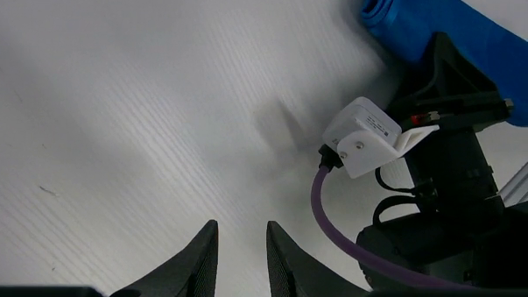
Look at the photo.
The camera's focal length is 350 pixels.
Could you tell me how far to the left or right the napkin at (423,11) is from the fingers? (in mm) Leave out the unit. Count left as positive. Answer: -163
Compute the distance along the gripper's forward axis from the finger tips to the napkin at (423,11). (in mm) Leave out the unit. Answer: 235
